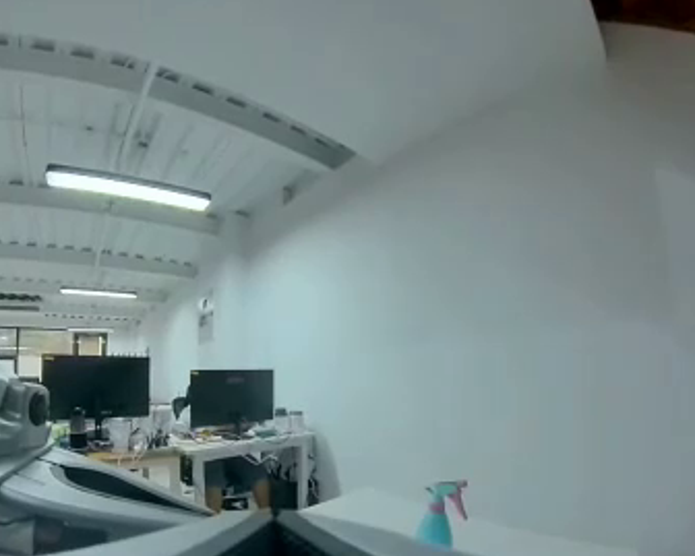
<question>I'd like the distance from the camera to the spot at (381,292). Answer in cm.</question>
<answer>192</answer>
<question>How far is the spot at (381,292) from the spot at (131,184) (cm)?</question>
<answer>178</answer>
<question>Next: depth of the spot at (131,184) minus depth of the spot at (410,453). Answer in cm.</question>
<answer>27</answer>
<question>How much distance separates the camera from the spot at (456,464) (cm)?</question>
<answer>137</answer>
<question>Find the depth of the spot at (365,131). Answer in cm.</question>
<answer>185</answer>
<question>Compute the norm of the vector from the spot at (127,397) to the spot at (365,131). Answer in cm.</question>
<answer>204</answer>
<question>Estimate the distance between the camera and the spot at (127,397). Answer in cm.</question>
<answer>135</answer>
